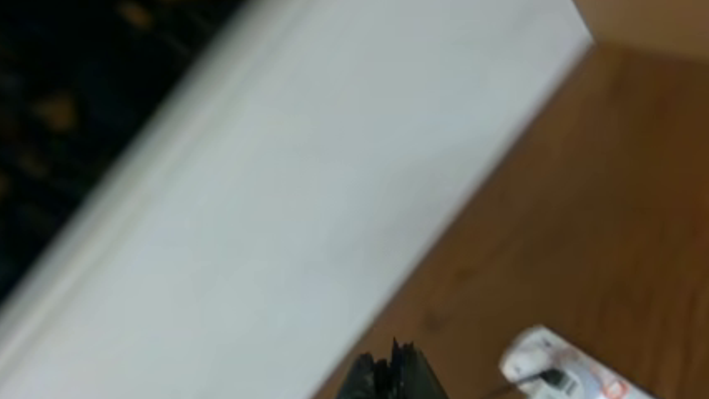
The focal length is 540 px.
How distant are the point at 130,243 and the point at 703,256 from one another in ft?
1.86

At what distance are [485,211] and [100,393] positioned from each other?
50.4 cm

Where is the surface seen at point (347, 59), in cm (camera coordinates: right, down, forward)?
(-0.6, -14.9, 57.2)

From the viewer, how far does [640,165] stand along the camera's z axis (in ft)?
2.02

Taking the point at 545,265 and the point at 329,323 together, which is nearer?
the point at 545,265

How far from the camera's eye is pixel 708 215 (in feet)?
1.78

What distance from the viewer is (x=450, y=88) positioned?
65.7cm

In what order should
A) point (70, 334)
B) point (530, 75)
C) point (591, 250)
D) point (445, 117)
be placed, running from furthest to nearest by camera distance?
point (530, 75), point (445, 117), point (591, 250), point (70, 334)

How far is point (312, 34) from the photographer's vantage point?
542mm

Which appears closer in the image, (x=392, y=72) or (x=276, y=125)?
(x=276, y=125)

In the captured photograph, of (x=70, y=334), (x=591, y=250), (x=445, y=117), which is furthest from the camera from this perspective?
(x=445, y=117)

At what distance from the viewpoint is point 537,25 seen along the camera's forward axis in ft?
2.26

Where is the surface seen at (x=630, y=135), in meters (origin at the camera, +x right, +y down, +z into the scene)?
(0.336, -0.078, 0.644)

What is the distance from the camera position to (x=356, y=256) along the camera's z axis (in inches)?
27.02

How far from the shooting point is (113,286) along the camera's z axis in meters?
0.54

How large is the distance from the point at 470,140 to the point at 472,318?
0.23m

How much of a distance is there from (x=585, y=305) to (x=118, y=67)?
106.5 cm

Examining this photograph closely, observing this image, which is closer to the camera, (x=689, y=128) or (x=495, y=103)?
(x=689, y=128)

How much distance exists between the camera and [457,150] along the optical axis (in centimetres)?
70.2

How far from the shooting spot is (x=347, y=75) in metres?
0.58

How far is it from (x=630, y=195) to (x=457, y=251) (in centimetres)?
22.1

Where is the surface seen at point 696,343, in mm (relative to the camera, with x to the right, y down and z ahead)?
(319, 134, 490)

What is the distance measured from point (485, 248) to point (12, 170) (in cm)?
102.2
